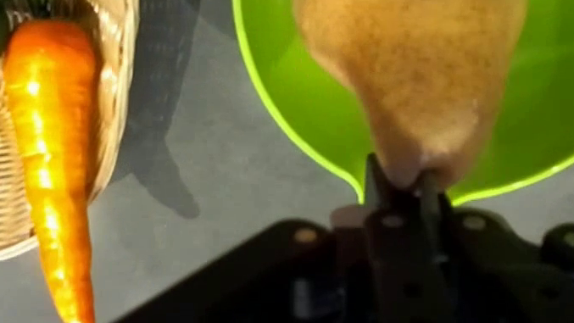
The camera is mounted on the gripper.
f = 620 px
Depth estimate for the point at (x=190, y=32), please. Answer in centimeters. 31.5 cm
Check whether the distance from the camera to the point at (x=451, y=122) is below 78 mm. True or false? false
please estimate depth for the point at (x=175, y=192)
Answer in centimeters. 36.1 cm
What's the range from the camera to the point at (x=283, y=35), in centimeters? 27.4 cm
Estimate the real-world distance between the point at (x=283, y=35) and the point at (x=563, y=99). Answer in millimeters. 133 mm
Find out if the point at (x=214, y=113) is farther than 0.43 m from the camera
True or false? false
